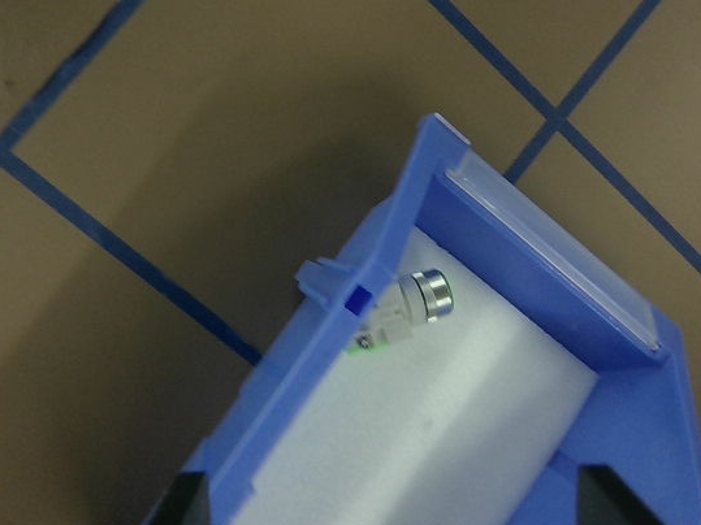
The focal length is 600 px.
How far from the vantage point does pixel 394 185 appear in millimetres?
374

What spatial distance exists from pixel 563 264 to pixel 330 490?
18.8 cm

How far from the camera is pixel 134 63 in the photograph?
0.338 metres

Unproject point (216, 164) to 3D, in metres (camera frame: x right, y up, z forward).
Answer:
(-0.078, 0.057, 0.351)

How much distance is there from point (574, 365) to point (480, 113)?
0.172 meters

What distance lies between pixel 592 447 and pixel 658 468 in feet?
0.172

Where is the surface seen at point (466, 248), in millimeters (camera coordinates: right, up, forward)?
(67, 8, 350)

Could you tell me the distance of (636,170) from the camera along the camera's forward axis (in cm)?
41.0

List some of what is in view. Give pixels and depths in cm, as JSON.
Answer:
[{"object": "button", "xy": [405, 313], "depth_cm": 35.7}, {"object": "blue bin", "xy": [635, 460], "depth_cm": 32.8}]

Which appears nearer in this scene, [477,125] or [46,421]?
[46,421]

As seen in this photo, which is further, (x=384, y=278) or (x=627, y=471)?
(x=627, y=471)

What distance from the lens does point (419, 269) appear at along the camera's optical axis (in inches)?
14.25

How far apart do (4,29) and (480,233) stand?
28.1 centimetres

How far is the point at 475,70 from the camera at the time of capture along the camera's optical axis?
38.1 cm

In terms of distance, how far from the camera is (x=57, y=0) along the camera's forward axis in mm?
327

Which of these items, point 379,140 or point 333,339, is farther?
point 379,140

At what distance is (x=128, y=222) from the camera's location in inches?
13.48

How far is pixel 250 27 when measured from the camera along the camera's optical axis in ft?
1.149
